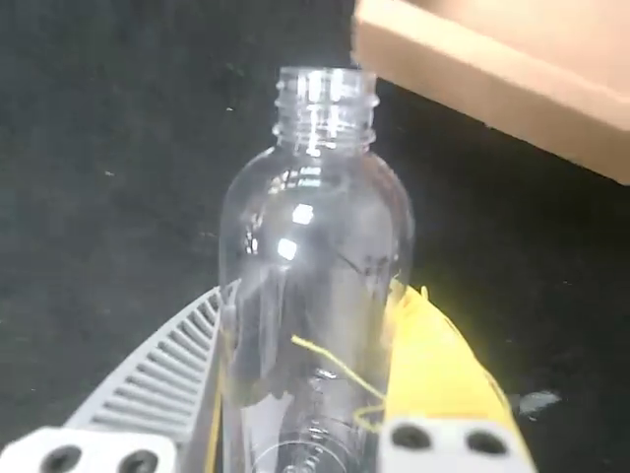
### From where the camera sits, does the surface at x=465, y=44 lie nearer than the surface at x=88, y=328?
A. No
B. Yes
B

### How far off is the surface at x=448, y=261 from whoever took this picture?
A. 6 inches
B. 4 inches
A

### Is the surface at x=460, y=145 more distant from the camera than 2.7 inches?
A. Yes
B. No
A

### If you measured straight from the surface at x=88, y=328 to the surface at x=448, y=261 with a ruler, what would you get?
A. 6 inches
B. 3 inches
A

